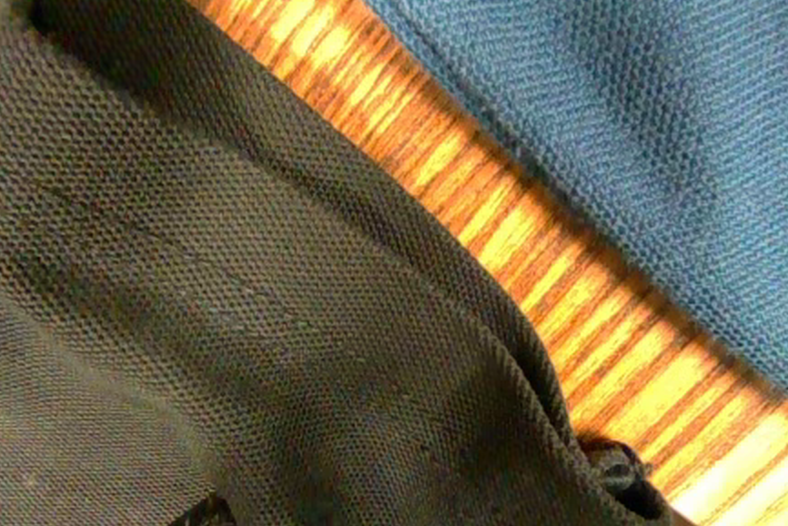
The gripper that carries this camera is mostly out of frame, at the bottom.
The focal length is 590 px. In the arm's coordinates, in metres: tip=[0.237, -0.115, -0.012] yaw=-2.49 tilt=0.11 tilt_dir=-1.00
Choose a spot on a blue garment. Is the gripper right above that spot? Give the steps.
Blue garment: pixel (741, 137)
Where the gripper would land: (442, 514)
Error right in the image ≈ 0.035 m
Error up in the image ≈ 0.060 m
Image right, in the arm's axes = (cos(yaw), sin(yaw)) = (cos(-2.49), sin(-2.49)) = (-0.795, -0.606)
Image up, in the arm's axes = (-sin(yaw), cos(yaw)) = (0.606, -0.795)
Move = error right × image right + error up × image up = 0.035 × (-0.795, -0.606) + 0.060 × (0.606, -0.795) = (0.009, -0.069) m
New position = tip + move = (0.237, -0.115) + (0.009, -0.069) = (0.246, -0.184) m
Length of the move = √(0.009² + (-0.069)²) = 0.070 m
Lined up (within 0.02 m)? 0.070 ≥ 0.02, so no
